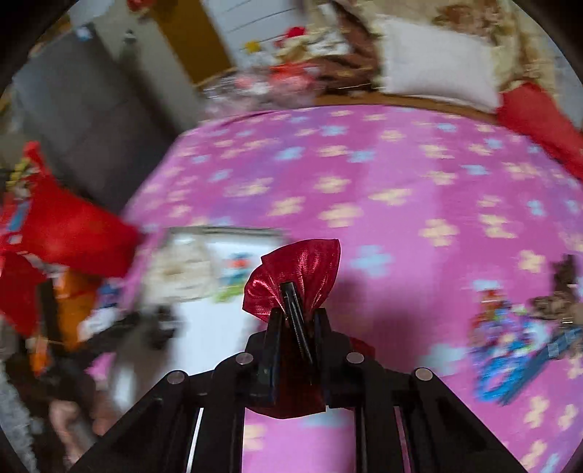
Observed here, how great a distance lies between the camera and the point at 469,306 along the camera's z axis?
17.8 centimetres

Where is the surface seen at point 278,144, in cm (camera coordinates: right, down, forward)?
(-3.3, -24.2, 43.6)

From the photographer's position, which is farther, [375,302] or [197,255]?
[197,255]

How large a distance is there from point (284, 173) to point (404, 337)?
0.314 metres

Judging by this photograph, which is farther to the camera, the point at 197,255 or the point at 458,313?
the point at 197,255

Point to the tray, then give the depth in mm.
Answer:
(226, 233), 300 mm

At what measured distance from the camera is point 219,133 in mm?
578

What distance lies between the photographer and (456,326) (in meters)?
0.174

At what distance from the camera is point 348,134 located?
0.385 m

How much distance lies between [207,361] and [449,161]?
0.460 meters

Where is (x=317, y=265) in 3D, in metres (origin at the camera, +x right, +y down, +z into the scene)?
(0.014, 0.004, 0.133)

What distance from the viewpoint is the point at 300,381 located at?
9.8 centimetres

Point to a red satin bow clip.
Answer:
[295,277]

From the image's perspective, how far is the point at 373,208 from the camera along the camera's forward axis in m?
0.277

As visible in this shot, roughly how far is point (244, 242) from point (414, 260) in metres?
0.215

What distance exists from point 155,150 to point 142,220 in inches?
36.91

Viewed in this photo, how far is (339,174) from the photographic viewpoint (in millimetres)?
328

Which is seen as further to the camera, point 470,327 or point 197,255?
point 197,255

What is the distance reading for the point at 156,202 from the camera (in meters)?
0.487
